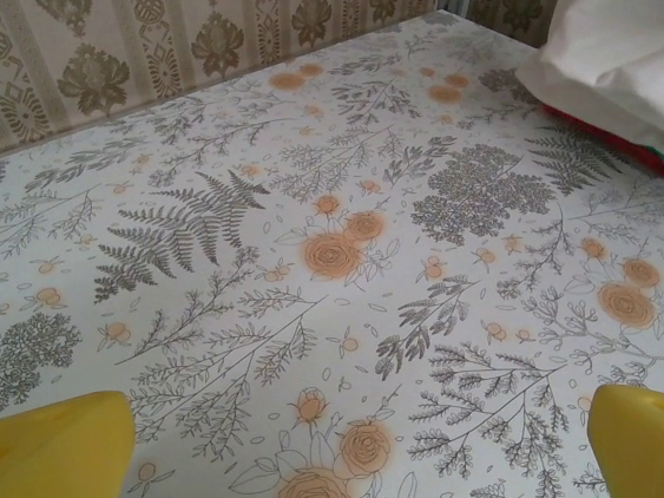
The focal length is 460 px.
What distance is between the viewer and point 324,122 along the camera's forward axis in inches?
18.48

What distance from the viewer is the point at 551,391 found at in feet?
0.912

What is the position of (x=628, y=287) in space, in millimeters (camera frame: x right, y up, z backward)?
(224, -29, -336)

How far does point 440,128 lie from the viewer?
473 mm

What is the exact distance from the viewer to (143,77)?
19.35 inches

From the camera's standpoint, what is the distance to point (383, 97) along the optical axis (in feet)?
1.670

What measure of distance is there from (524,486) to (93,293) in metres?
0.290

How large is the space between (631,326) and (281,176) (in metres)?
0.297

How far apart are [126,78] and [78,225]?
0.202m

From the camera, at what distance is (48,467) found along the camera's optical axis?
73 millimetres

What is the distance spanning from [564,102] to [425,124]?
135 millimetres

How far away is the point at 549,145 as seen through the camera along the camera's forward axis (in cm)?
45.9

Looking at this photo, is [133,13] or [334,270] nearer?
[334,270]

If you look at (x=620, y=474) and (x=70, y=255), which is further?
(x=70, y=255)

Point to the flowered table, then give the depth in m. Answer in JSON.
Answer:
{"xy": [206, 135], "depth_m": 0.445}

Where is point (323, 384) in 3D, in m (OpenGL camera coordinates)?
(-0.005, -0.081, -0.277)

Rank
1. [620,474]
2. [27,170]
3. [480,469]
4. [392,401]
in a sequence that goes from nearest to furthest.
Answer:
1. [620,474]
2. [480,469]
3. [392,401]
4. [27,170]

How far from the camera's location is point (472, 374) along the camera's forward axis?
0.284 meters
